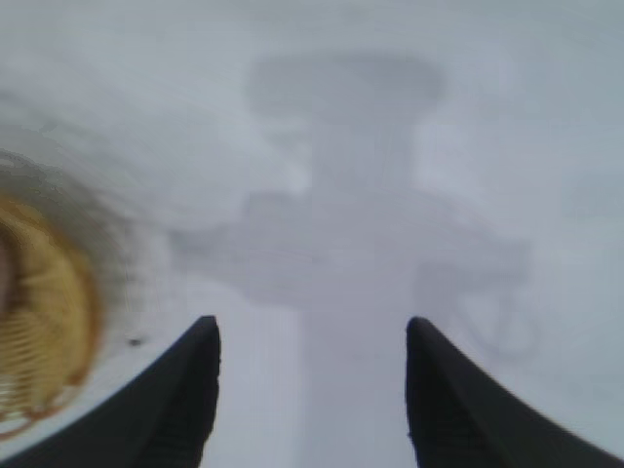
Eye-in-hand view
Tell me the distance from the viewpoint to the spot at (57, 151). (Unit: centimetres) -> 24.4 cm.
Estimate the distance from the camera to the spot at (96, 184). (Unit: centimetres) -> 24.5 cm.
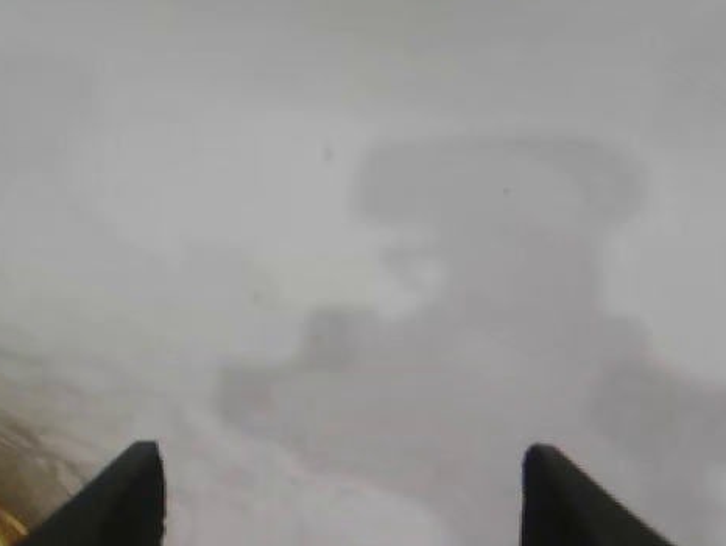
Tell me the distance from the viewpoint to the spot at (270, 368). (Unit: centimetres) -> 27.4 cm.
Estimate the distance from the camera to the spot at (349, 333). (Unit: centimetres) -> 27.0 cm.
